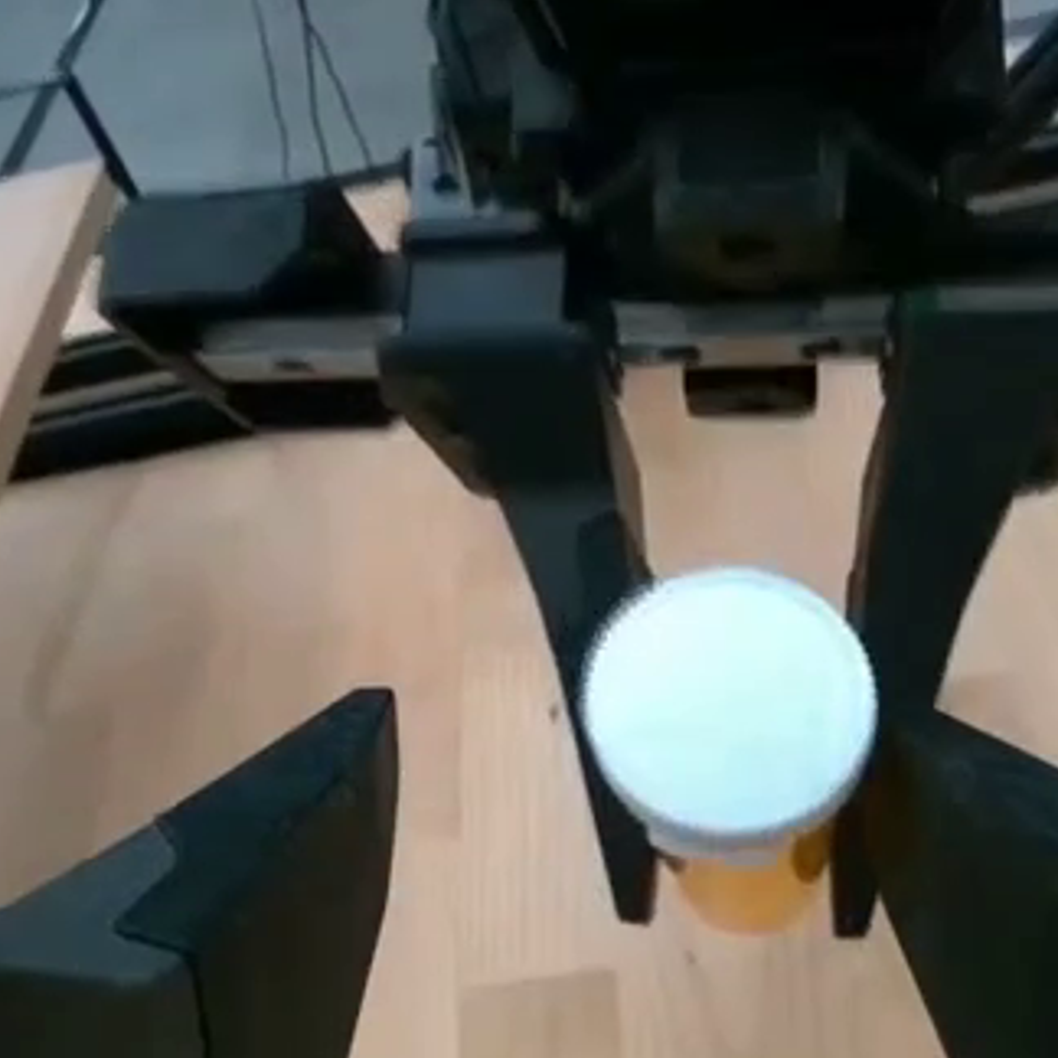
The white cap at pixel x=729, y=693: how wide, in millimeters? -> ~25 mm
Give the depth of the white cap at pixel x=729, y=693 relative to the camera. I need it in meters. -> ~0.093 m
